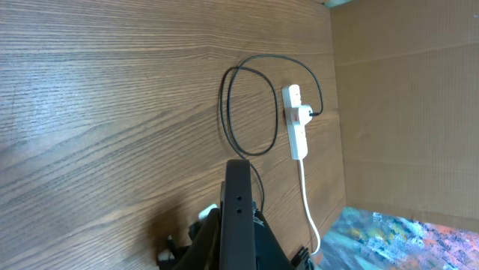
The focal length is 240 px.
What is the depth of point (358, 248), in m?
1.082
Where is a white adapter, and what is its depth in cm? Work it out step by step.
Pixel: (298, 112)
Opposite edges: (295, 85), (304, 156)
Size in pixels = sqrt((304 - 295)^2 + (156 - 85)^2) = 72 px
Real size ≈ 20.4 cm
Depth = focal length * real size / size in pixels = 240 * 20.4 / 72 = 68.0 cm
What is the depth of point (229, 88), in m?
0.503
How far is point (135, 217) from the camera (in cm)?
35.7
